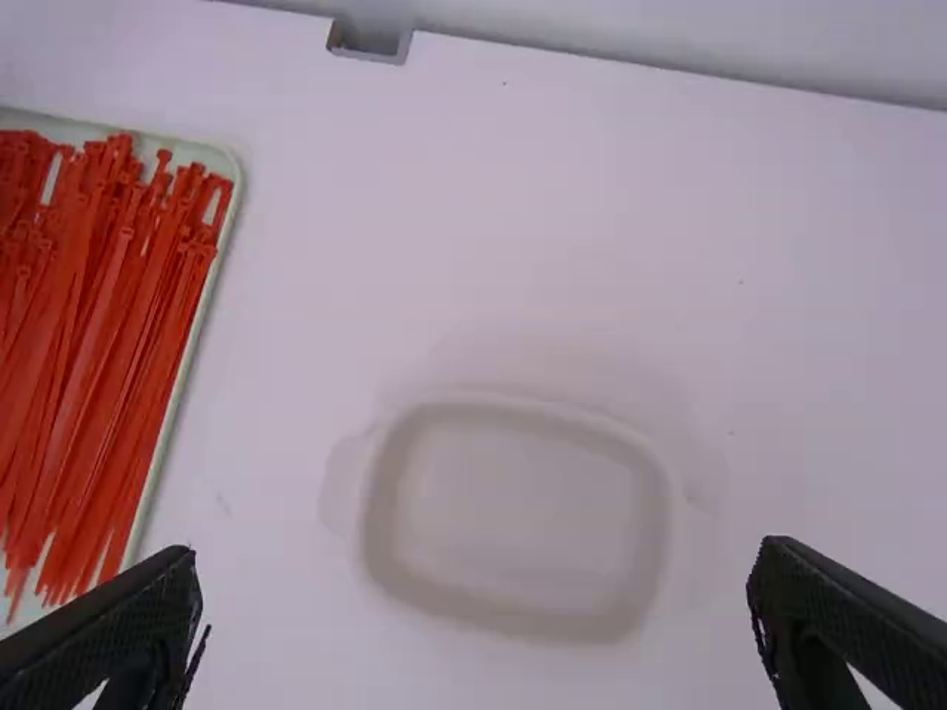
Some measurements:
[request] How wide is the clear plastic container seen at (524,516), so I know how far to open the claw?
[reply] 14 centimetres
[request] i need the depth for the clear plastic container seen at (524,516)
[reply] 38 centimetres
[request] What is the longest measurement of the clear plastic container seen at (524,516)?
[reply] 24 centimetres
